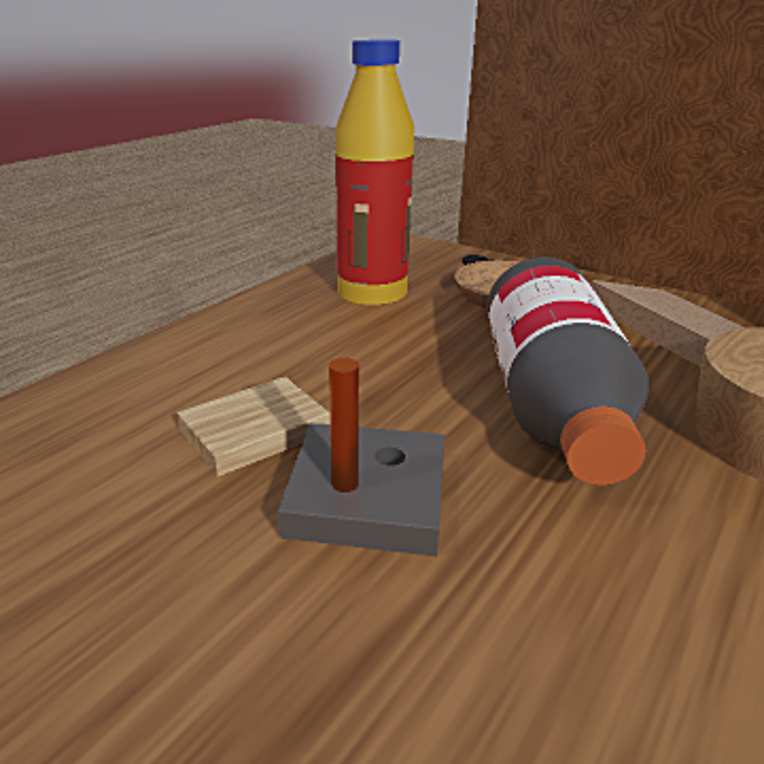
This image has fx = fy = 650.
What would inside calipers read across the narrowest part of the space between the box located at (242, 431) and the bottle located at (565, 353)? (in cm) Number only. 8.7
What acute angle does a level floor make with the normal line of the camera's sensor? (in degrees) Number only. 30
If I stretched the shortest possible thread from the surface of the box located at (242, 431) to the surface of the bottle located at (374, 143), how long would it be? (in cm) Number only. 13.5
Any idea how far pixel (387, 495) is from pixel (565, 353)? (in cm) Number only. 10.1
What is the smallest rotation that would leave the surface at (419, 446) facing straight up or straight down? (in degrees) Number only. 0
